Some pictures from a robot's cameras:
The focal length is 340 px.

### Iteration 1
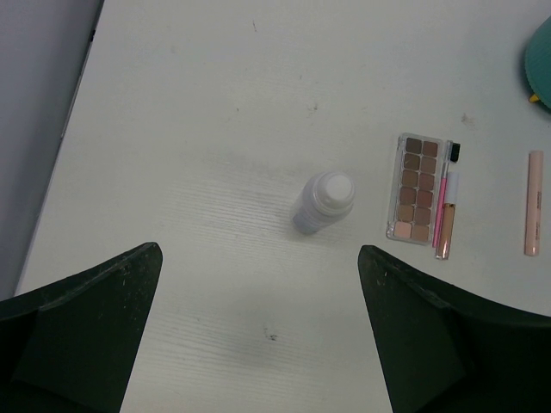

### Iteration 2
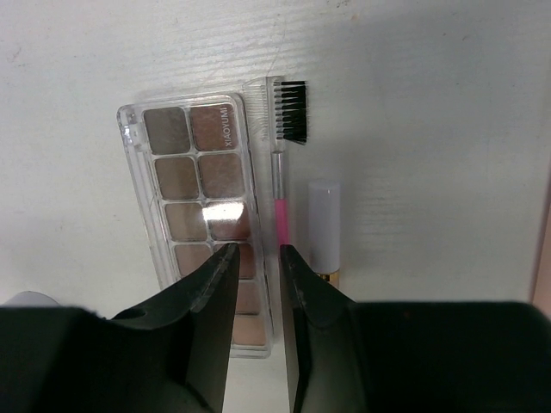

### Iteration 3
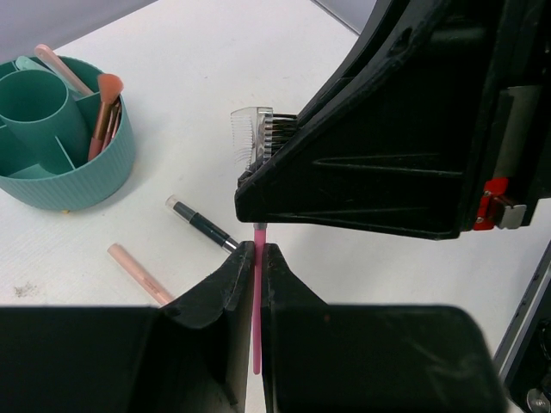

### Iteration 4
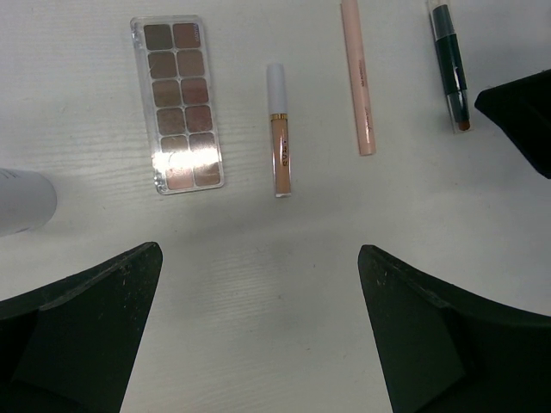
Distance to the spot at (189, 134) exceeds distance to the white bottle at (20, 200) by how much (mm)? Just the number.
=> 59
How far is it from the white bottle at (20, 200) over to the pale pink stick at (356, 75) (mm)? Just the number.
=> 260
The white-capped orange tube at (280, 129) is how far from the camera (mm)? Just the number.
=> 268
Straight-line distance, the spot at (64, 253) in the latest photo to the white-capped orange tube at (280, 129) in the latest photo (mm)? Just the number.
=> 189
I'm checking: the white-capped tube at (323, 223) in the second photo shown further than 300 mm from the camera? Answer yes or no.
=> no
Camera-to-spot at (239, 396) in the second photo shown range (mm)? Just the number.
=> 201
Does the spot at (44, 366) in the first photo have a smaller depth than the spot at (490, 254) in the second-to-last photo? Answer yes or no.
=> yes
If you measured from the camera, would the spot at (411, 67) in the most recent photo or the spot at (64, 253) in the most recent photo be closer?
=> spot at (64, 253) in the most recent photo
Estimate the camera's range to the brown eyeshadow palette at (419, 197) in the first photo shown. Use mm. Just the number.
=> 399
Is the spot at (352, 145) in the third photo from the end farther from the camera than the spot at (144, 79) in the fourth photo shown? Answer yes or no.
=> no
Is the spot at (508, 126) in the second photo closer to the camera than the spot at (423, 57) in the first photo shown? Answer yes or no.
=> yes
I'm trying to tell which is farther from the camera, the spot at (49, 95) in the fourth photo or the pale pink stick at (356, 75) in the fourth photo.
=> pale pink stick at (356, 75) in the fourth photo
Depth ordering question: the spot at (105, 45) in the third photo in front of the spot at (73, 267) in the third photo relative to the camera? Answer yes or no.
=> no
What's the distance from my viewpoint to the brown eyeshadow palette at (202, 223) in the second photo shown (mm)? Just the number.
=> 157
